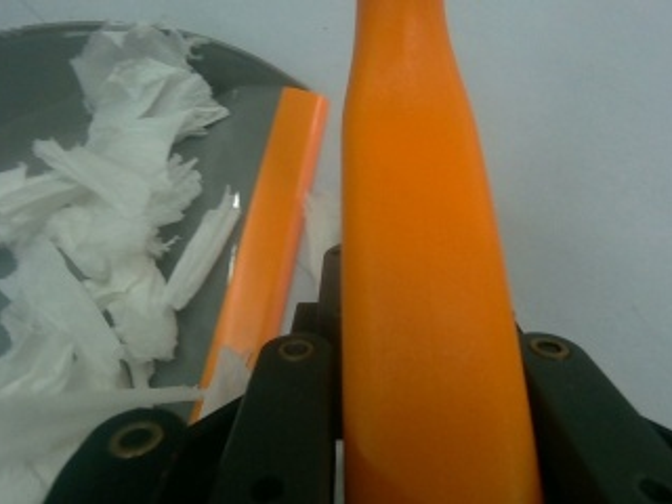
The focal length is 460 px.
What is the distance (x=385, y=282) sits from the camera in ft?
0.237

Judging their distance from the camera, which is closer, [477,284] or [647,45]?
[477,284]

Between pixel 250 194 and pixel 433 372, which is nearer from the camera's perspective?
pixel 433 372

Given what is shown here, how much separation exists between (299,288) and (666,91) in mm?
139

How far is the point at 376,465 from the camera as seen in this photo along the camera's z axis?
0.063 m

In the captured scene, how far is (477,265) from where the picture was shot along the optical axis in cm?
7.2

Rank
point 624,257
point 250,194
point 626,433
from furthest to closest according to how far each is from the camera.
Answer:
point 250,194 → point 624,257 → point 626,433

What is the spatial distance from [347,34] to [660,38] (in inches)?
4.47

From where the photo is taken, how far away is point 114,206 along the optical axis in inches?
6.25

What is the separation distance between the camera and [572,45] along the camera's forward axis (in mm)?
161

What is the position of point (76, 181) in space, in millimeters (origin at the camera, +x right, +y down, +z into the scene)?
(-92, -25, 166)

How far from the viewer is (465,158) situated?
79 mm

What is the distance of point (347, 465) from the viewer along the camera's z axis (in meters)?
0.067

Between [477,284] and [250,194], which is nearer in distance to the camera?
[477,284]

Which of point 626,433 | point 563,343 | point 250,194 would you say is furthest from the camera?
point 250,194

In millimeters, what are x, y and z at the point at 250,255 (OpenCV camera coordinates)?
(-25, 1, 134)

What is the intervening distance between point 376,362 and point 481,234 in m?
0.027

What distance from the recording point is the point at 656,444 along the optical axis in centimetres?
5.4

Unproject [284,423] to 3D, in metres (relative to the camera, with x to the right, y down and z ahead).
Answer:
(-0.007, 0.023, 0.061)

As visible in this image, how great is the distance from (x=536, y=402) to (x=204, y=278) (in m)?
0.104

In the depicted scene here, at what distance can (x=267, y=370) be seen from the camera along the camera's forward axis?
7.3 cm

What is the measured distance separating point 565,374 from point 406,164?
43 millimetres

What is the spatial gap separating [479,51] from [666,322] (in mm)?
111
